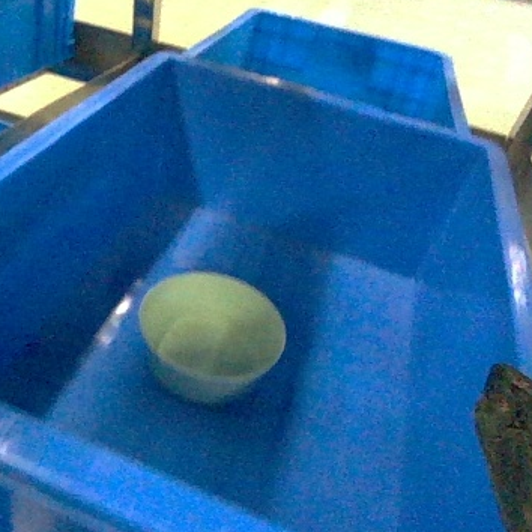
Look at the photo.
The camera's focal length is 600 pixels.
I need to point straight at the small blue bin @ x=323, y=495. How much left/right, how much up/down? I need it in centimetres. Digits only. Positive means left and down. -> [-9.3, 30.7]
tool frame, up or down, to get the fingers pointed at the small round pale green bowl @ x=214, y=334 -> down
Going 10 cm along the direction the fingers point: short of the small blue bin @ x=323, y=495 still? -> yes
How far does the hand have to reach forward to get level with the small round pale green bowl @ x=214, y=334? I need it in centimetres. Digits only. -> 34.5
